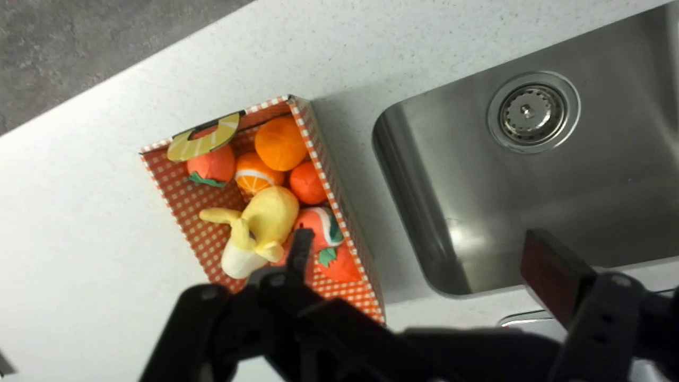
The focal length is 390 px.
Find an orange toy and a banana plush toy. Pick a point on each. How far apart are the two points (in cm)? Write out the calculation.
Orange toy: pixel (279, 142), depth ≈ 39.8 cm
Banana plush toy: pixel (260, 224), depth ≈ 41.1 cm
Offset across the image ≈ 8.8 cm
Depth offset = 41.1 − 39.8 = 1.3 cm
Total distance = √(offset across the image² + depth offset²) = √(8.8² + 1.3²) = 8.9 cm
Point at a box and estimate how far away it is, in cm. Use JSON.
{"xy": [189, 197], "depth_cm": 42.8}
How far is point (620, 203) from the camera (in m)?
0.517
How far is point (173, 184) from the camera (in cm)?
41.3
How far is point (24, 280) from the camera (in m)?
0.661
